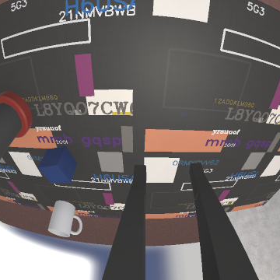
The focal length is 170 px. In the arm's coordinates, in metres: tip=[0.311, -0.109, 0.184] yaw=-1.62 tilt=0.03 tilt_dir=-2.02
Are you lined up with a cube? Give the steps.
Cube: pixel (58, 165)
Spot straight below the gripper: (155, 87)
Gap right in the picture ≈ -0.168 m
Gap up in the picture ≈ -0.104 m
Picture right, in the arm's axes = (cos(yaw), sin(yaw)) = (cos(-1.62), sin(-1.62)) = (-0.049, -0.999)
Picture up, in the arm's axes = (-sin(yaw), cos(yaw)) = (0.999, -0.049)
Move = gap right × picture right + gap up × picture up = -0.168 × (-0.049, -0.999) + (-0.104) × (0.999, -0.049) = (-0.096, 0.173) m
New position = tip + move = (0.311, -0.109) + (-0.096, 0.173) = (0.215, 0.064) m
Length of the move = √((-0.096)² + 0.173²) = 0.198 m
Lined up (within 0.02 m)? 0.198 ≥ 0.02, so no
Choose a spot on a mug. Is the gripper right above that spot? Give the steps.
Mug: pixel (64, 219)
Spot straight below the gripper: (155, 87)
Gap right in the picture ≈ -0.258 m
Gap up in the picture ≈ -0.327 m
Picture right, in the arm's axes = (cos(yaw), sin(yaw)) = (cos(-1.62), sin(-1.62)) = (-0.049, -0.999)
Picture up, in the arm's axes = (-sin(yaw), cos(yaw)) = (0.999, -0.049)
Move = gap right × picture right + gap up × picture up = -0.258 × (-0.049, -0.999) + (-0.327) × (0.999, -0.049) = (-0.314, 0.274) m
New position = tip + move = (0.311, -0.109) + (-0.314, 0.274) = (-0.003, 0.165) m
Length of the move = √((-0.314)² + 0.274²) = 0.417 m
Lined up (within 0.02 m)? 0.417 ≥ 0.02, so no
